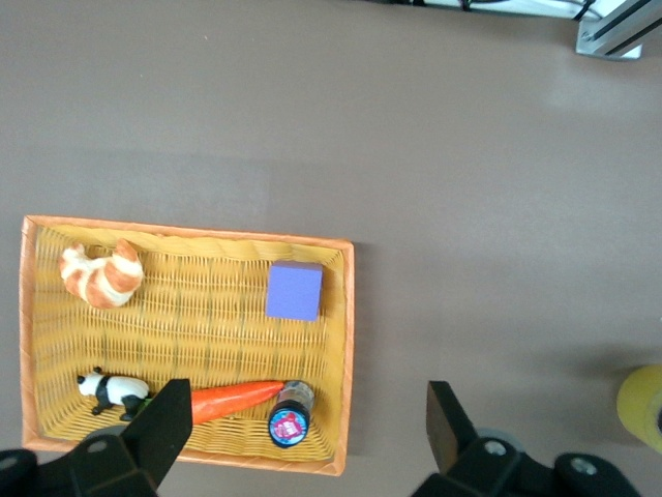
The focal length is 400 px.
the purple block at (295, 282) breadth: 6 cm
line length the carrot at (217, 403) to the toy panda at (122, 390): 12 cm
